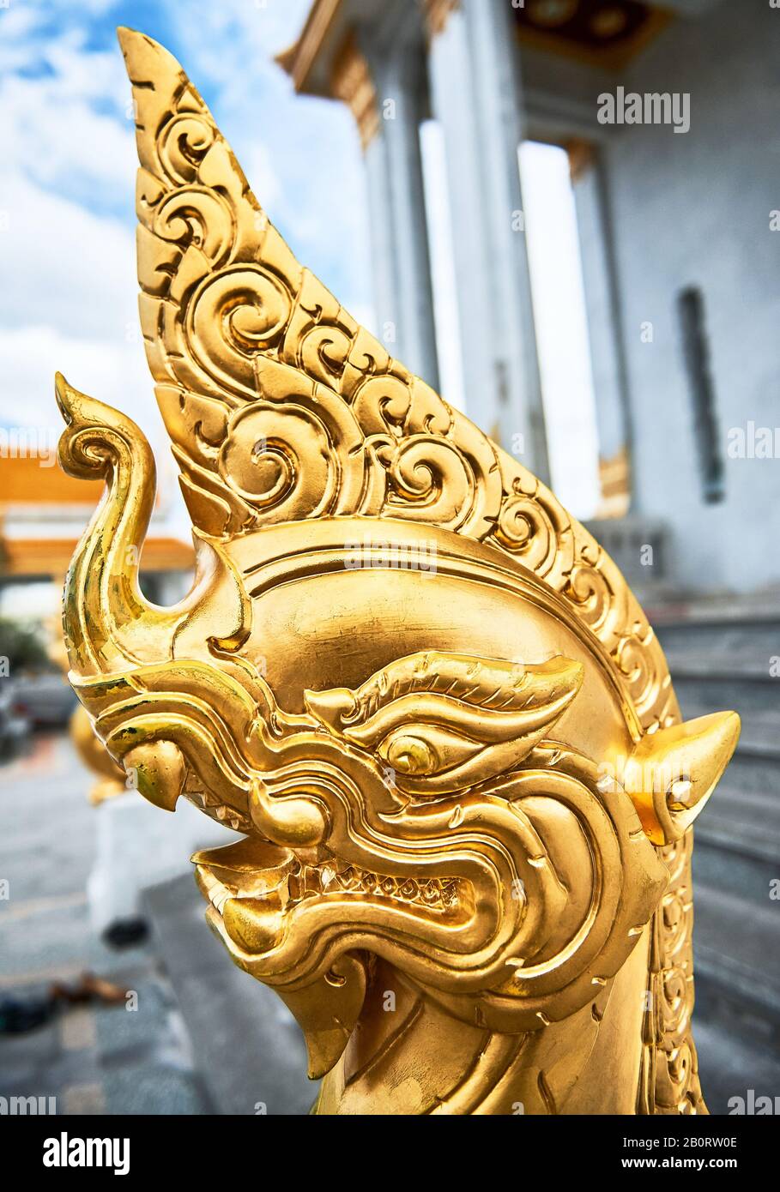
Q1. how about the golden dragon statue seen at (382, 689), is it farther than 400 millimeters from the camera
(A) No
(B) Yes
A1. (B)

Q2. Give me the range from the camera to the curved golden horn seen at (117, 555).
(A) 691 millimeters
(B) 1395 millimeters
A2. (A)

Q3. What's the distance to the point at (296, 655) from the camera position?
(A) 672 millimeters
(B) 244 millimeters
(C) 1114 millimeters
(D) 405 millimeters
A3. (A)

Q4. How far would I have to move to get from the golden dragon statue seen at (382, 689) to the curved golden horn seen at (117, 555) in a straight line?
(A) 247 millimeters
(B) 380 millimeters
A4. (A)

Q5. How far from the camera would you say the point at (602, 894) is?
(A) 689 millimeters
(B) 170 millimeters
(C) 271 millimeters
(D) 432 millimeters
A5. (A)

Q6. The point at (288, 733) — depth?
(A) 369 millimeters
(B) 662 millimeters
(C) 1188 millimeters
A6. (B)

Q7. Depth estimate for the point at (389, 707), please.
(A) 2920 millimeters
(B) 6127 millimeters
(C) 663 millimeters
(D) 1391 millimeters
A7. (C)

